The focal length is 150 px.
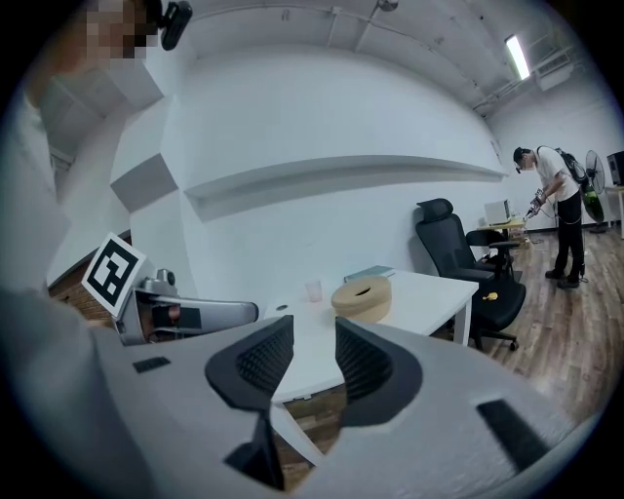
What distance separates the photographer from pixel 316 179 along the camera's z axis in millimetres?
906

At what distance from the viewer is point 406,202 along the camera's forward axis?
1.03 m

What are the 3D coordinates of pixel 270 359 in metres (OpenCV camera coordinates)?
(-0.026, 0.071, 0.076)

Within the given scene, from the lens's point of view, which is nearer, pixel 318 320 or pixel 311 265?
pixel 318 320

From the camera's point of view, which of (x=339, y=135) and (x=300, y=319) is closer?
(x=300, y=319)

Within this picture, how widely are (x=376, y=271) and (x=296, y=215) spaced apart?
584 millimetres

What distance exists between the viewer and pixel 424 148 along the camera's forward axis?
93.5cm

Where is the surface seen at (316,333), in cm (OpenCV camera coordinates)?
(1.1, 29.5, 44.6)

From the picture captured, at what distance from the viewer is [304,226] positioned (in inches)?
34.57

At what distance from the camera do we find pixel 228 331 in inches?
2.93

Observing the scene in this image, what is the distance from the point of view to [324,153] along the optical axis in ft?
2.46

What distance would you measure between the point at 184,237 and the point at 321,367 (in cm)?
77.2

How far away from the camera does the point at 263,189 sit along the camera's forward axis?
840mm

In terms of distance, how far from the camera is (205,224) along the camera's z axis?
768 mm

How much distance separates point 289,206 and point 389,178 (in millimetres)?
808

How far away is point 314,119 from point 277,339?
107.6cm

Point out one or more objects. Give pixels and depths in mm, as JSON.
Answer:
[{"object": "box", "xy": [362, 297], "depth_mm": 430}]
